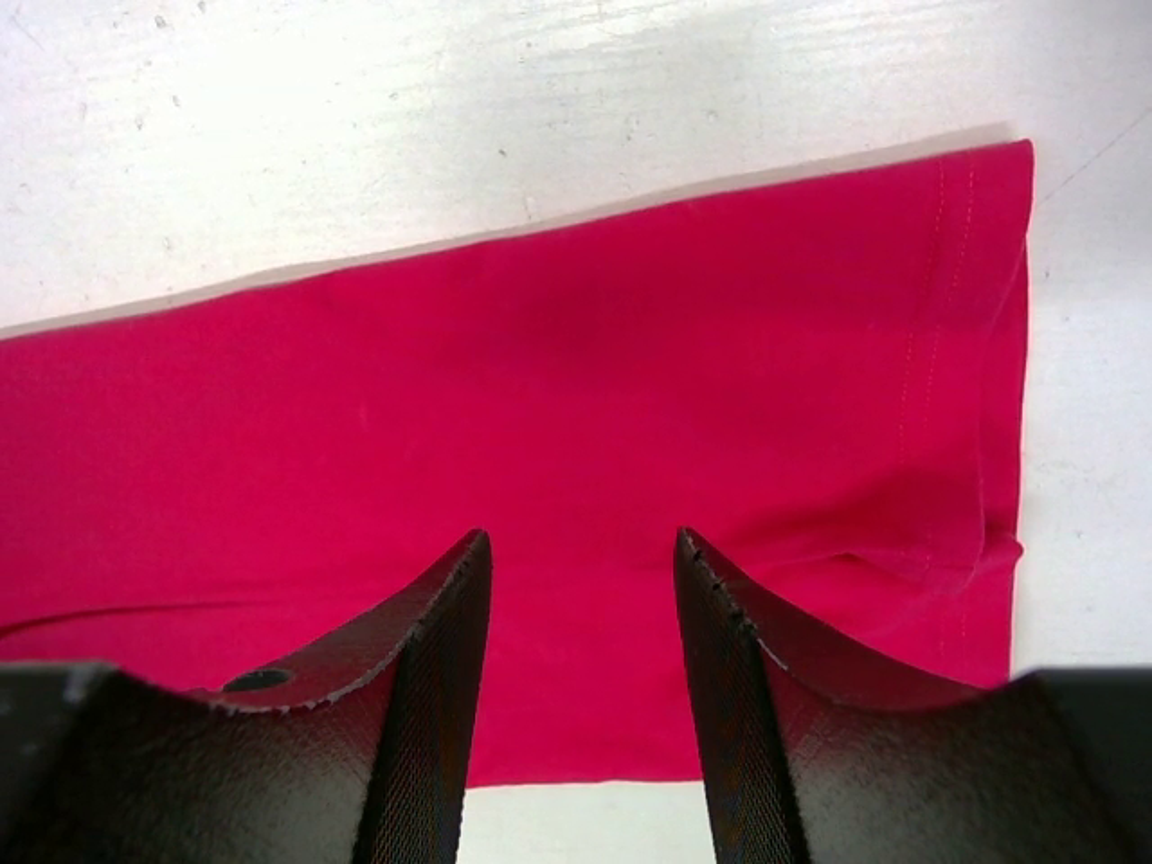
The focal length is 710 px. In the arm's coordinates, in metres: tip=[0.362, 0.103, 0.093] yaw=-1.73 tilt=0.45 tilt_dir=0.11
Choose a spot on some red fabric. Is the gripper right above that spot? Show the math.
Red fabric: at (778, 369)
Spot straight below the gripper: (620, 388)
Offset right in the picture ~ 0.047 m
Offset up in the picture ~ 0.009 m
Picture right, in the arm's axes = (cos(yaw), sin(yaw)) = (cos(-1.73), sin(-1.73)) = (-0.159, -0.987)
Picture up, in the arm's axes = (-sin(yaw), cos(yaw)) = (0.987, -0.159)
Move = offset right * picture right + offset up * picture up = 0.047 * (-0.159, -0.987) + 0.009 * (0.987, -0.159) = (0.001, -0.048) m
New position = tip + move = (0.362, 0.103) + (0.001, -0.048) = (0.363, 0.055) m
Length of the move = sqrt(0.001**2 + (-0.048)**2) = 0.048 m
Lined up (within 0.02 m)? 0.048 >= 0.02, so no
